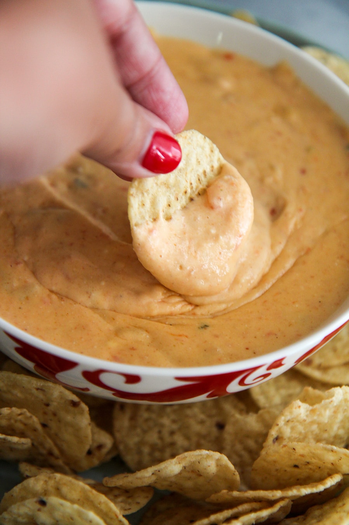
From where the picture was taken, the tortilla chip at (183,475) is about 332 millimeters away.
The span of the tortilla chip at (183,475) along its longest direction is 52 millimeters.
